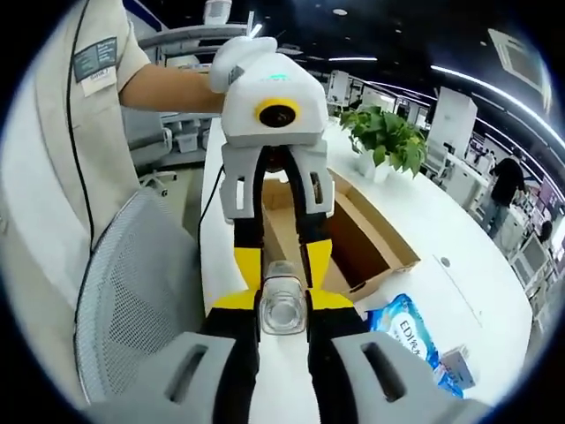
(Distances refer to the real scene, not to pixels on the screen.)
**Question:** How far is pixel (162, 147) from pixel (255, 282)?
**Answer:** 206.4 cm.

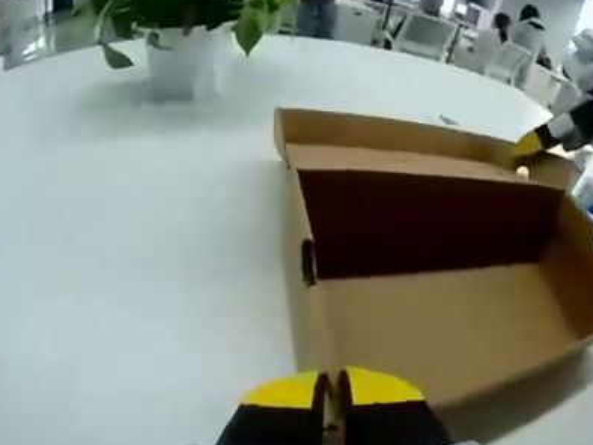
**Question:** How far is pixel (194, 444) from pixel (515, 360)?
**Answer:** 24.0 cm.

